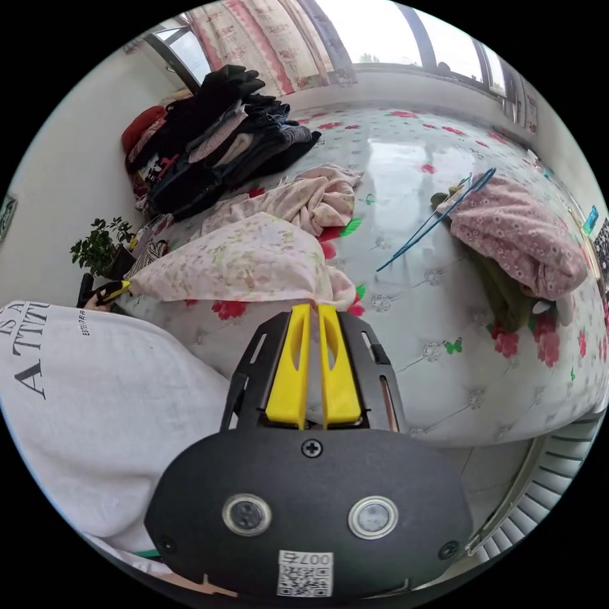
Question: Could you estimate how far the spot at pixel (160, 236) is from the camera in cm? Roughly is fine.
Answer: approx. 79 centimeters

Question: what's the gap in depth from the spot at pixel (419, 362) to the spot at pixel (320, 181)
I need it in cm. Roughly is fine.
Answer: approx. 14 centimeters

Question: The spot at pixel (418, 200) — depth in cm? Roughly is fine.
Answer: approx. 34 centimeters

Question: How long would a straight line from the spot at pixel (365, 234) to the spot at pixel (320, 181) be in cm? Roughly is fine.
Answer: approx. 19 centimeters

